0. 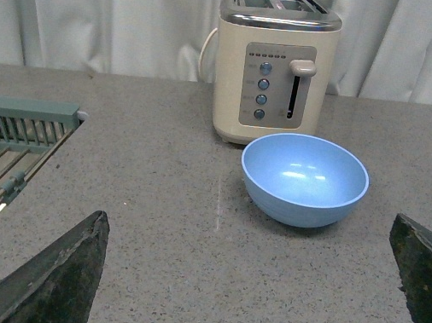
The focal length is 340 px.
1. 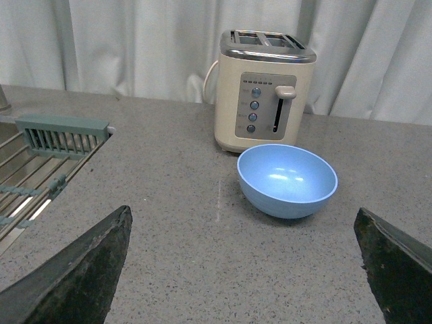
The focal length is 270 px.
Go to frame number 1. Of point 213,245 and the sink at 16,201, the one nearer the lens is point 213,245.
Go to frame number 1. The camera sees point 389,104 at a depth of 662 mm.
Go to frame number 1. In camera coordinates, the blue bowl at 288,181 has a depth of 423 mm.
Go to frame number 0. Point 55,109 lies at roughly 570 mm from the camera.
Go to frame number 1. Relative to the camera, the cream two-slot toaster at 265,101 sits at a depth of 424 mm.
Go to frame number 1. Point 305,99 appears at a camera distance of 438 mm.
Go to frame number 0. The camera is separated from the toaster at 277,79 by 425 mm.
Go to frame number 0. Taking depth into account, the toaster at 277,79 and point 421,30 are 359 mm apart.
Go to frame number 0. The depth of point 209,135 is 529 mm.
